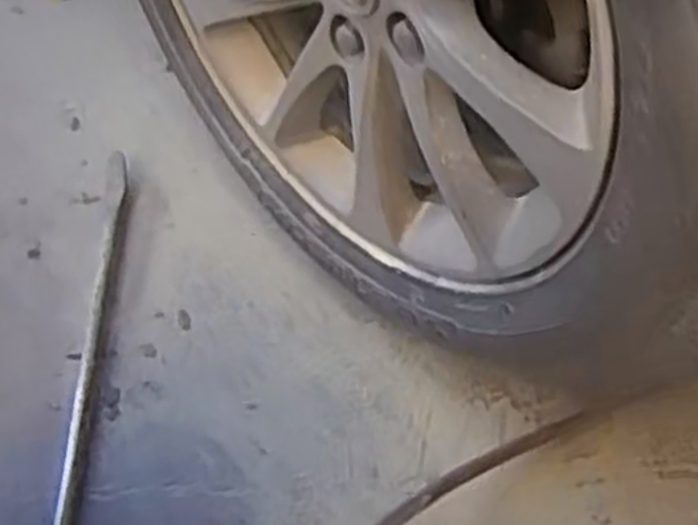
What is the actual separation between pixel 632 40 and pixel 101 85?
66.2cm

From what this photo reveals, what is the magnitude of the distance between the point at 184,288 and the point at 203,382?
9.7cm

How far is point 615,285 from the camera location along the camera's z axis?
0.61m

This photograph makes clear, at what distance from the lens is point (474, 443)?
2.911 ft

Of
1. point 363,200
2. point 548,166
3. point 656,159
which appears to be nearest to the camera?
point 656,159

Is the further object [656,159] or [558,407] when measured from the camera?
[558,407]

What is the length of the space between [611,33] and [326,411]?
0.47 meters

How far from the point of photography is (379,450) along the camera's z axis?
2.884 feet

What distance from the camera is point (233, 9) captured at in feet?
2.67

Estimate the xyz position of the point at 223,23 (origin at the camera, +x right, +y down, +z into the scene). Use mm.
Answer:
(-107, -203, 855)

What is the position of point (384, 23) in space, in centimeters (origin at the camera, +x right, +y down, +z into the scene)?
(2.4, -16.4, 70.0)

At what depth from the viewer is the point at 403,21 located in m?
0.68

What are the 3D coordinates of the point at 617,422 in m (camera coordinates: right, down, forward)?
(0.232, 0.139, 0.893)

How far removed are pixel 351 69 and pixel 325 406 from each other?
300mm

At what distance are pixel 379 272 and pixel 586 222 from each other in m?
0.26

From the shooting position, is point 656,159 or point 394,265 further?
point 394,265

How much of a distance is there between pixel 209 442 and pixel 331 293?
18.7 cm

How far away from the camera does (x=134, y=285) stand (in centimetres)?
91.8

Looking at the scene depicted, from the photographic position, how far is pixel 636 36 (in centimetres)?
49.5

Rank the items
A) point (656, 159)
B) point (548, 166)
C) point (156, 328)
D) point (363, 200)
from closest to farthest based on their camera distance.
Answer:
point (656, 159), point (548, 166), point (363, 200), point (156, 328)

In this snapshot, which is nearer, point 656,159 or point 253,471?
point 656,159

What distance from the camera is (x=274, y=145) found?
34.43 inches

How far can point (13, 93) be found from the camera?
1013mm
